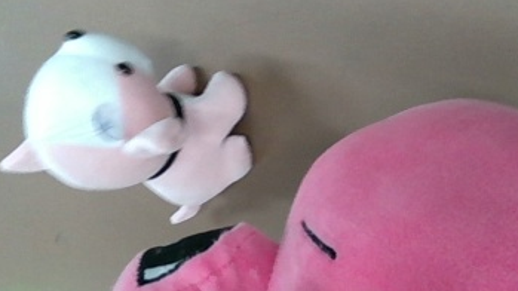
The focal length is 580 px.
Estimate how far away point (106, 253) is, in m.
0.678
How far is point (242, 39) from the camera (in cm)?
48.8
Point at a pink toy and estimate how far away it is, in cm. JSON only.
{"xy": [106, 128], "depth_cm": 38.4}
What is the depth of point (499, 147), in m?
0.216
